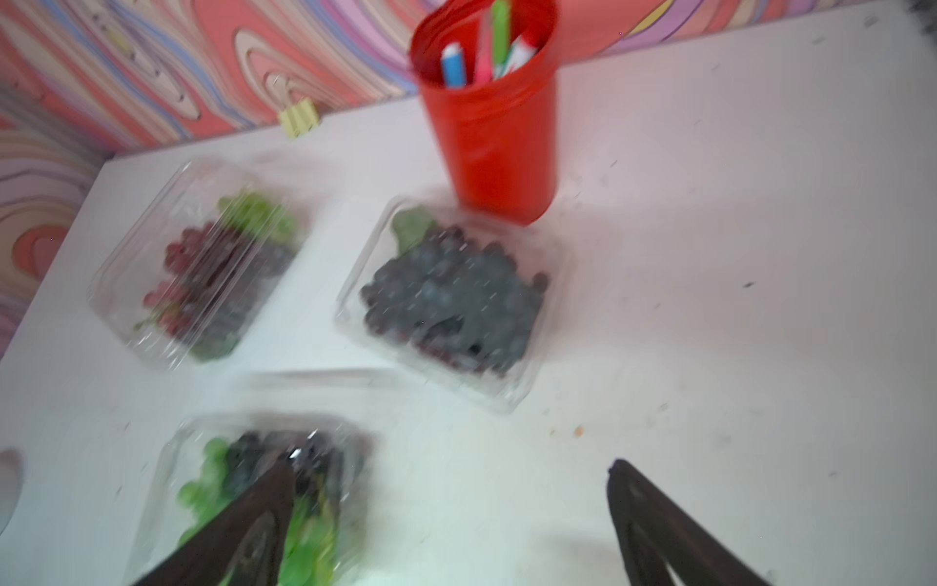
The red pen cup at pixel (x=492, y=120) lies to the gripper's right.
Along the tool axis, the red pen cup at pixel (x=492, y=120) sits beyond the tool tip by 19.5 centimeters.
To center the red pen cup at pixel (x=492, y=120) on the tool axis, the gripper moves 2.6 centimeters to the right and 8.5 centimeters up.
